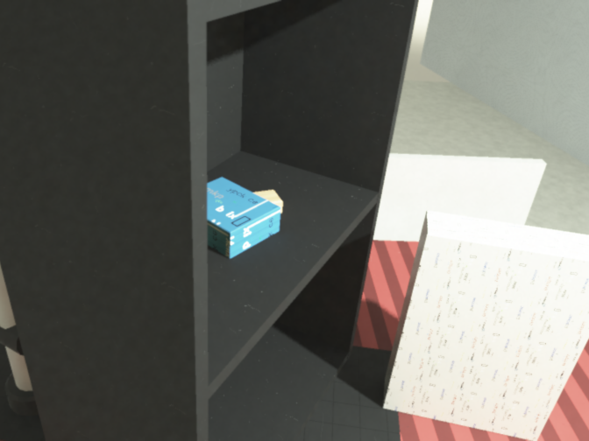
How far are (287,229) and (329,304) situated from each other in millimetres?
243

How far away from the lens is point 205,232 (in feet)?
1.062

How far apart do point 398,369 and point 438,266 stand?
6.72 inches

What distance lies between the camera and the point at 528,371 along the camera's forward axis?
67.8cm

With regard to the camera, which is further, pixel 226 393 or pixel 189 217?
pixel 226 393

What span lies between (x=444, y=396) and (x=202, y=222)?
530mm

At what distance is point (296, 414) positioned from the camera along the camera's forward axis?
0.717m

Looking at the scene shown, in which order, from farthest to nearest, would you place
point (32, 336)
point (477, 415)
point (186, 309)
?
point (477, 415) → point (32, 336) → point (186, 309)

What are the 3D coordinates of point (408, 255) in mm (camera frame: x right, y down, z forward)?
(220, 67, 1078)

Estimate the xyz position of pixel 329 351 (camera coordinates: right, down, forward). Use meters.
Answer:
(0.051, 0.195, 0.819)

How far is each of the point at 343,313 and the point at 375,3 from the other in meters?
0.419

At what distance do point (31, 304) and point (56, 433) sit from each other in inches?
6.96

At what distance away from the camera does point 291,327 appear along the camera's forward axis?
85.4 cm

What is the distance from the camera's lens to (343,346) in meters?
0.820

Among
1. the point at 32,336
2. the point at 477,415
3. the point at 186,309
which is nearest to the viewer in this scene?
the point at 186,309

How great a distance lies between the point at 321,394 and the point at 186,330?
0.440 meters

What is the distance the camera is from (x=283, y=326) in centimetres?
85.4

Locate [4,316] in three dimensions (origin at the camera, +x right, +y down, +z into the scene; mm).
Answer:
(-335, 111, 611)

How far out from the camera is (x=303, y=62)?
644mm

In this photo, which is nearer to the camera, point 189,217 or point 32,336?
point 189,217

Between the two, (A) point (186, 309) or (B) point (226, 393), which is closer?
(A) point (186, 309)

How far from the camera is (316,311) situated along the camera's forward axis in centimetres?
81.3

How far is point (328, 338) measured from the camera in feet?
2.712
